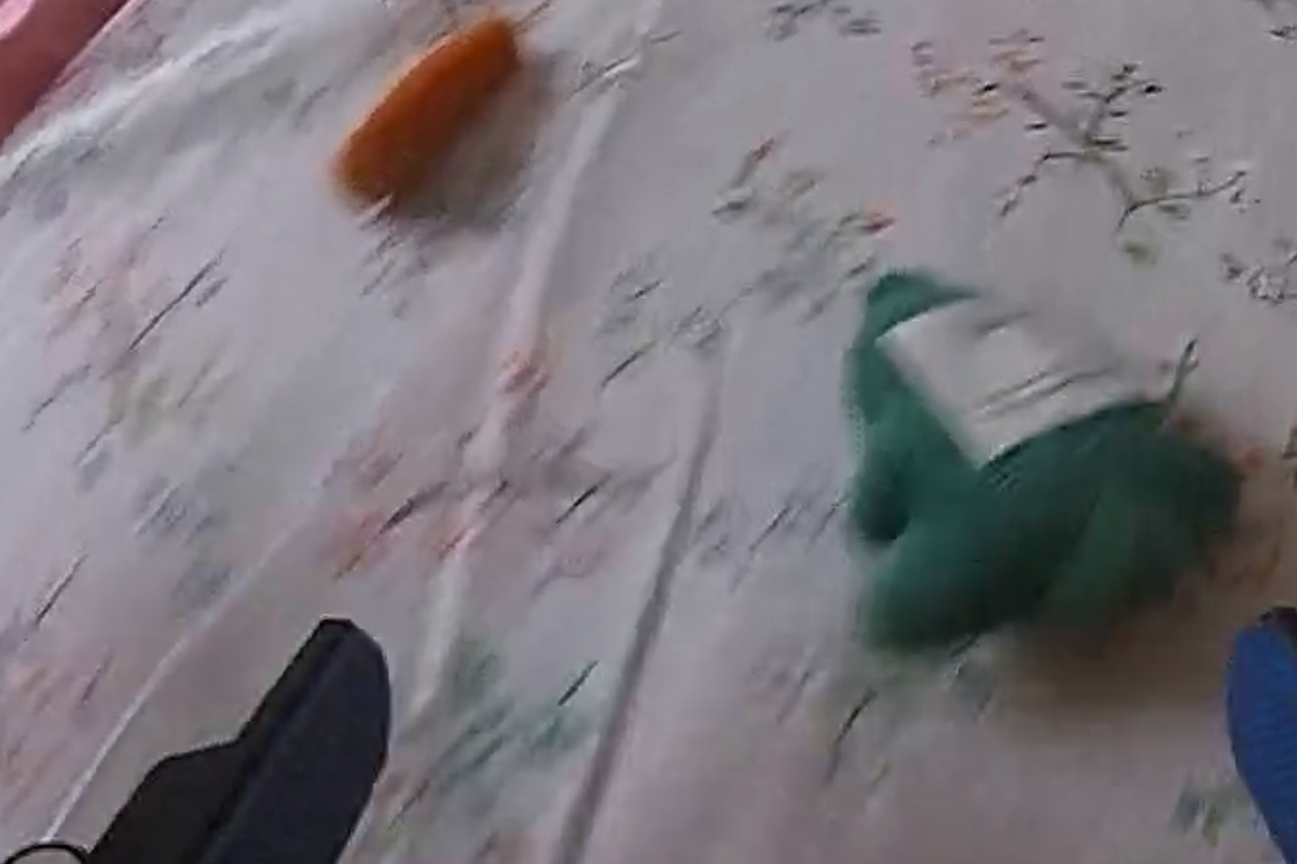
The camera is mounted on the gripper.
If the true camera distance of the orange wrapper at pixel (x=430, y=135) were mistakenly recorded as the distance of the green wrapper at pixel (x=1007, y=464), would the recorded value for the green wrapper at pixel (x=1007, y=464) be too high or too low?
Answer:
too high
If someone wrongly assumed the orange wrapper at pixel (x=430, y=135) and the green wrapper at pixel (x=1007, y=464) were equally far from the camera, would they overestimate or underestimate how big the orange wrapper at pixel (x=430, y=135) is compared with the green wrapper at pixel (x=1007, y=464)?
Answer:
underestimate
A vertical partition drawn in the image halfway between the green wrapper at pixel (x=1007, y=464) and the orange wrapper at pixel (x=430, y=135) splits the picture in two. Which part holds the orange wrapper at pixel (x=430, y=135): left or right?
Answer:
left
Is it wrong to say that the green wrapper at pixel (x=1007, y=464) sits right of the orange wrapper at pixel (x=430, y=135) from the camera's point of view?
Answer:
no
